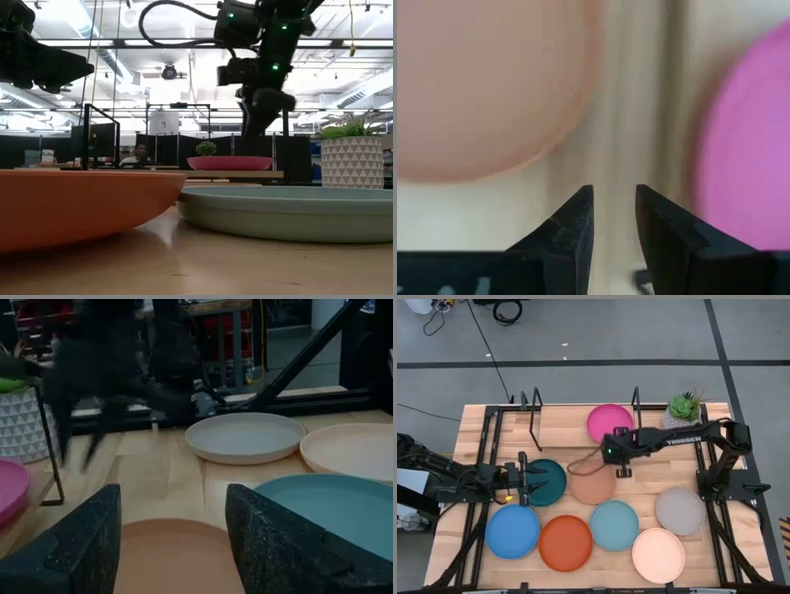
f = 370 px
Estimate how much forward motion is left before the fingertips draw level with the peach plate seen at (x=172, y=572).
7.0 inches
